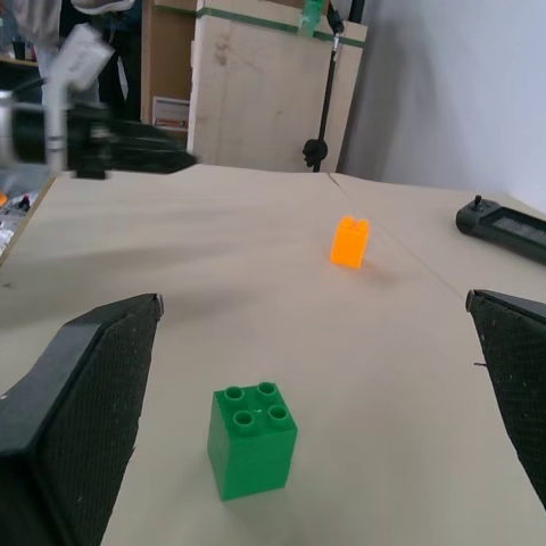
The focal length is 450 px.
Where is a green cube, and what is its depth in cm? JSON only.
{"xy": [251, 438], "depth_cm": 19.4}
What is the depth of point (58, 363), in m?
0.07
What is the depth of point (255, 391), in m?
0.22
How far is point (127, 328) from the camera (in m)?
0.08
